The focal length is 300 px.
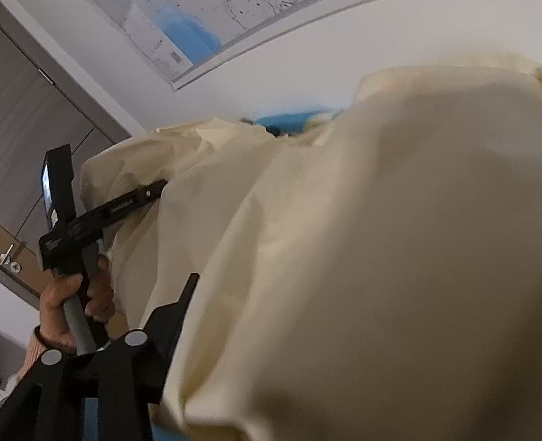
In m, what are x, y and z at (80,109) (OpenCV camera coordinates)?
(-0.800, -0.464, 1.000)

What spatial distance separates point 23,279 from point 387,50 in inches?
61.11

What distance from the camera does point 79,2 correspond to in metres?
0.413

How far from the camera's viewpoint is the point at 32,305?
1.082 metres

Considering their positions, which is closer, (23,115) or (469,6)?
(469,6)

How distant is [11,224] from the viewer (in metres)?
0.927

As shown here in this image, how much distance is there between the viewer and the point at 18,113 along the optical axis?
834 millimetres

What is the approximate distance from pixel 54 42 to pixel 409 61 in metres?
1.274

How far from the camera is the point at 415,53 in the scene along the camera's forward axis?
0.196 m

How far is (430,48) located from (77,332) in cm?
40.8

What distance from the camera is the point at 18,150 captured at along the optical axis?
877mm

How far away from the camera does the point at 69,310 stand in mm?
240

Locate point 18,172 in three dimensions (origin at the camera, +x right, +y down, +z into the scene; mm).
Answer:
(-1061, -196, 899)

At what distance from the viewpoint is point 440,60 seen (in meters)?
0.185

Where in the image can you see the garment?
[402, 283]

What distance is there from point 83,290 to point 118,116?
1.064 m
